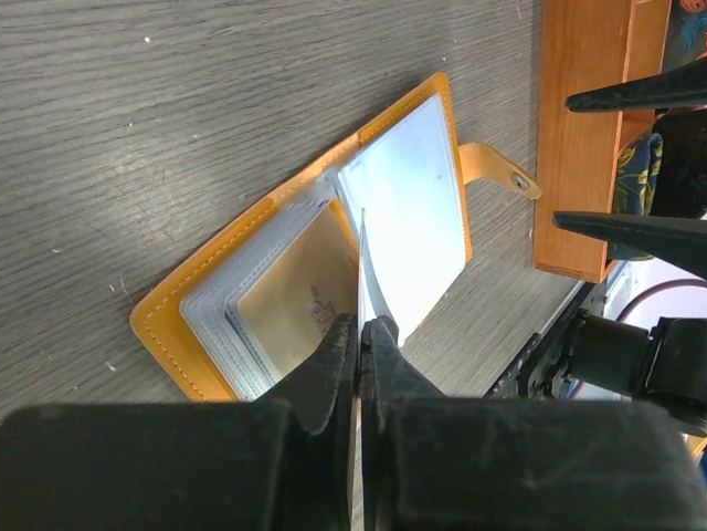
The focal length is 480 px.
[INFO] the spot at x=390, y=31 z distance from camera (centimeters): 18
[INFO] the spot at x=369, y=386 z distance from camera (centimeters): 9
[INFO] the spot at x=445, y=193 depth (from camera) (centimeters): 21
[INFO] distant one of the spot at x=684, y=168, the spot at x=241, y=68: spot at x=684, y=168
